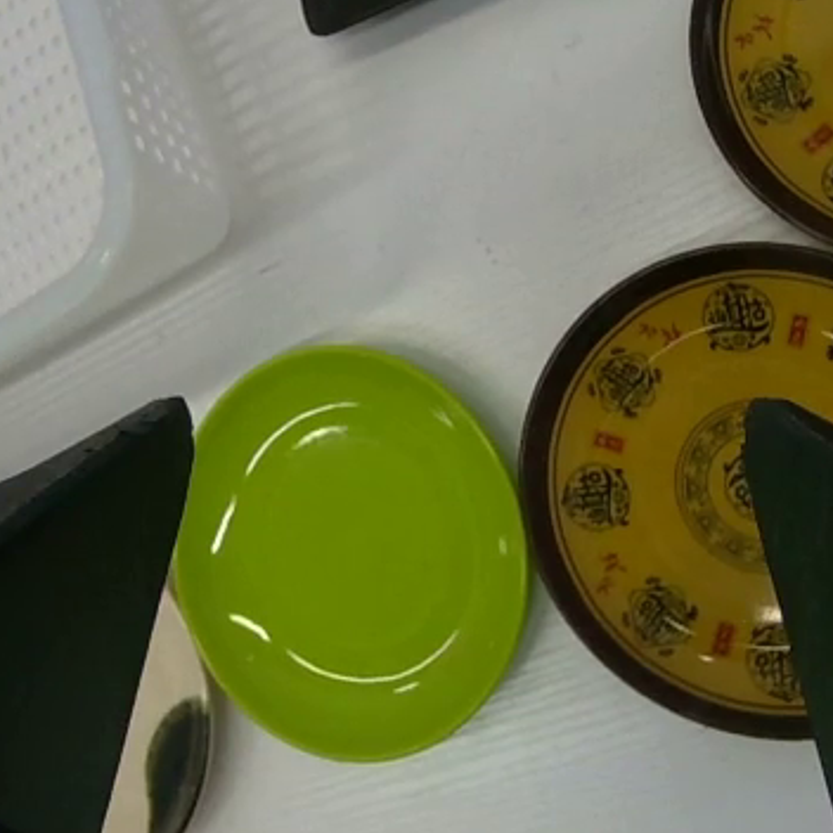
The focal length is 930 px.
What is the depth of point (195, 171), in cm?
35.3
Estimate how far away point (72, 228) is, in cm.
41.9
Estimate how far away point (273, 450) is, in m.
0.365
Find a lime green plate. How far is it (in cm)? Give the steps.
Location: (349, 552)
Edges: (317, 754), (395, 355)
Apparent span = √((395 − 317)² + (754 − 355)²) = 407 px
Physical span ≈ 15.3 cm
Distance = focal length × physical span / apparent span = 930 × 15.3 / 407 = 35.0 cm
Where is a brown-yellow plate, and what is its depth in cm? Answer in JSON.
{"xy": [663, 481], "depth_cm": 30.8}
